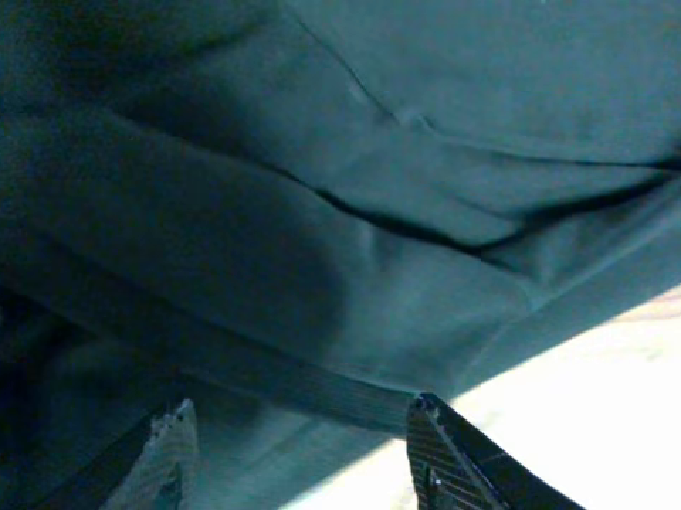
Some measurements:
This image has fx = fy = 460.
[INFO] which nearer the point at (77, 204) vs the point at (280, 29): the point at (77, 204)
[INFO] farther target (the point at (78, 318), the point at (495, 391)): the point at (495, 391)
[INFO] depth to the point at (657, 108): 274 millimetres
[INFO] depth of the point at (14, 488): 116 millimetres
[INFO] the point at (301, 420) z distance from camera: 157 millimetres
